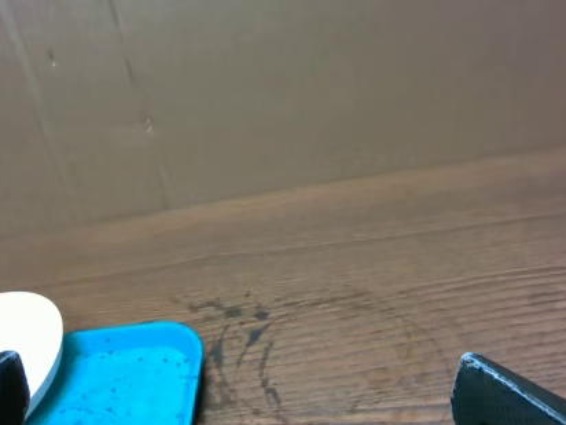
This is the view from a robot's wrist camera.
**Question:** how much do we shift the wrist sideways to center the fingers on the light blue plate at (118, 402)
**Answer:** left by 9.1 centimeters

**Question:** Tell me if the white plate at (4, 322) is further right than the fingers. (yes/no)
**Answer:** no

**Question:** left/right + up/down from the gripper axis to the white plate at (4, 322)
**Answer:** left by 22.3 centimeters, down by 19.8 centimeters

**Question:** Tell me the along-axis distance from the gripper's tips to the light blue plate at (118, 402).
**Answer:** 17.4 centimeters

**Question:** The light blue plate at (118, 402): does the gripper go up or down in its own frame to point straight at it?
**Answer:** down

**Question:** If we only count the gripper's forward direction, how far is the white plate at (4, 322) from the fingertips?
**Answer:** 26.6 centimeters

